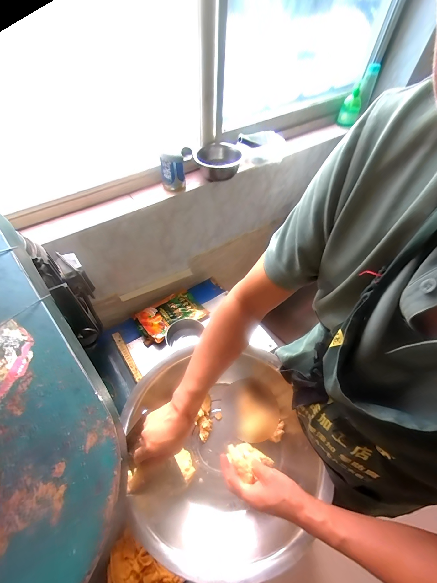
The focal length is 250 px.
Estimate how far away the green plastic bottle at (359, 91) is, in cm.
123.1
